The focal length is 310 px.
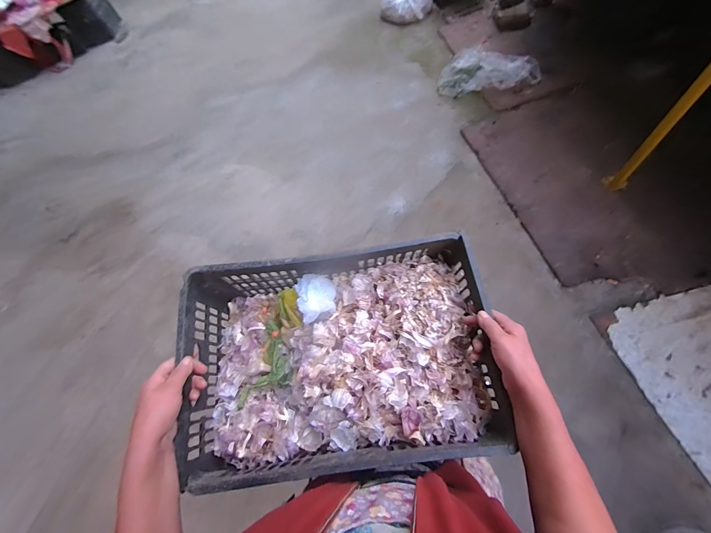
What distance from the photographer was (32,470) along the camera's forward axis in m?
1.59

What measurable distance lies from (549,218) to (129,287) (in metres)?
2.54

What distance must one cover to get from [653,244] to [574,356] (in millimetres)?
674

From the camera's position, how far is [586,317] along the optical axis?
134.2cm

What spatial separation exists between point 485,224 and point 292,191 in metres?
1.25

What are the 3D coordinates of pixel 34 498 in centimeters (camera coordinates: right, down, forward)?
(-164.3, 118.5, 156.3)

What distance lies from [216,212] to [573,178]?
2222 millimetres

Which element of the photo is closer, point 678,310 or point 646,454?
point 646,454

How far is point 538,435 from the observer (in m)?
0.38

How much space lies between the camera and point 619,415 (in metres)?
1.20

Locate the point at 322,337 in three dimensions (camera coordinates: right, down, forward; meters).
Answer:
(-0.057, 0.123, 0.531)

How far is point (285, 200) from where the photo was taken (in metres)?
2.06

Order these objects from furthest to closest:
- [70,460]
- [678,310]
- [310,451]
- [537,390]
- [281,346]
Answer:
[70,460]
[678,310]
[281,346]
[310,451]
[537,390]

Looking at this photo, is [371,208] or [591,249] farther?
[371,208]

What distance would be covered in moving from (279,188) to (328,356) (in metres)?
1.81

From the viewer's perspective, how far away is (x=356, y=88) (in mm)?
2316

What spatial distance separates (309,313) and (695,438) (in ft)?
5.09

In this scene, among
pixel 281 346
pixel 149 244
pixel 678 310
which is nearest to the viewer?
pixel 281 346

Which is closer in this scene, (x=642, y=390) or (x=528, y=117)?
(x=642, y=390)

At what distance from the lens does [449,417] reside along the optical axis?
47.8 centimetres

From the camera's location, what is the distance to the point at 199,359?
1.721 feet

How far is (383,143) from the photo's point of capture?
2.04 metres

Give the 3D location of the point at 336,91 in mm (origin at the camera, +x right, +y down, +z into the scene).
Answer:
(-146, -1355, 2363)
